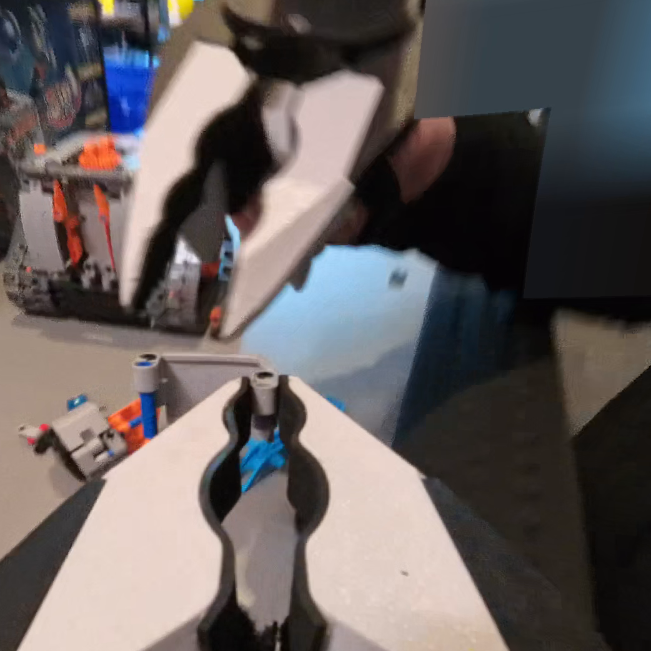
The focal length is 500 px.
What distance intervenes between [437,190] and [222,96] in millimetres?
148

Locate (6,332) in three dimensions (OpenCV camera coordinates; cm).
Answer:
(-25.0, 0.7, 37.3)

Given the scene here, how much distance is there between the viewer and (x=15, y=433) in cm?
28.3

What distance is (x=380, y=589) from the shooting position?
6.8 centimetres

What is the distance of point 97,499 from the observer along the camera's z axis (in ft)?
0.264

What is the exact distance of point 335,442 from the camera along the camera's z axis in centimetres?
10.2

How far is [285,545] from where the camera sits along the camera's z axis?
0.240 m

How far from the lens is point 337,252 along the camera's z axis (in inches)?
22.13

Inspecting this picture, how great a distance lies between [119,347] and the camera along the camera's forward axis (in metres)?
0.375

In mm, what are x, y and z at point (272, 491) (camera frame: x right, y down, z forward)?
(-31, 95, 270)

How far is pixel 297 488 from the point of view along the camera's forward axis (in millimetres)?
102

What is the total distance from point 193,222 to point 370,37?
0.086 metres

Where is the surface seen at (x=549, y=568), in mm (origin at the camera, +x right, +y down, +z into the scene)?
(102, 114, 227)

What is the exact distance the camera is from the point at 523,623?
0.212 feet
